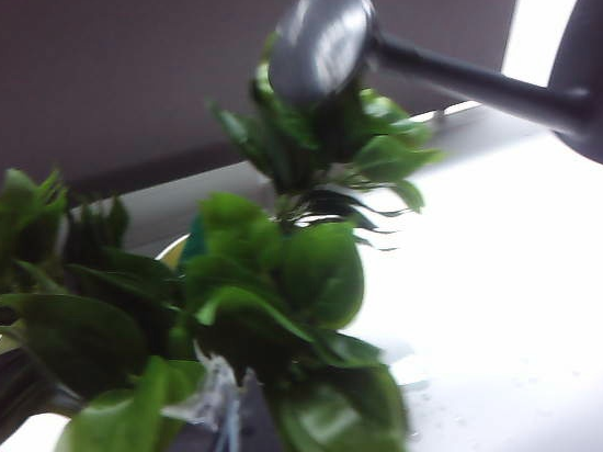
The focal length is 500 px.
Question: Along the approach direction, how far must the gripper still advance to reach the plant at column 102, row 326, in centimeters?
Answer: 10.8 cm or so.

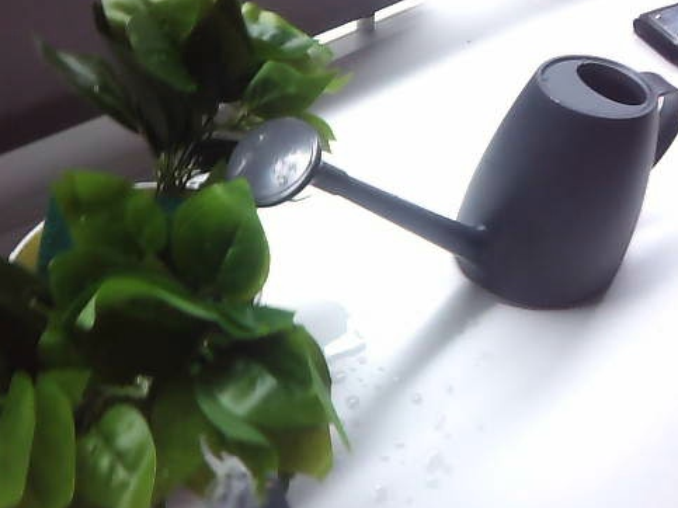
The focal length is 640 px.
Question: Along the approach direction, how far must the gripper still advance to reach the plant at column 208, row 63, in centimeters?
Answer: 30.9 cm or so.

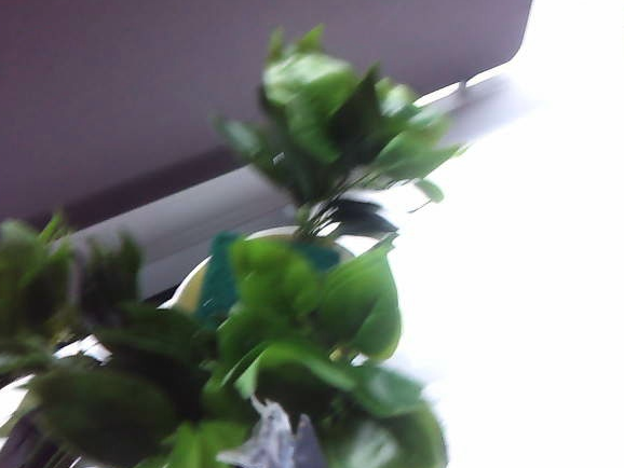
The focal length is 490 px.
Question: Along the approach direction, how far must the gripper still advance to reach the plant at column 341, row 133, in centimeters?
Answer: 26.3 cm or so.

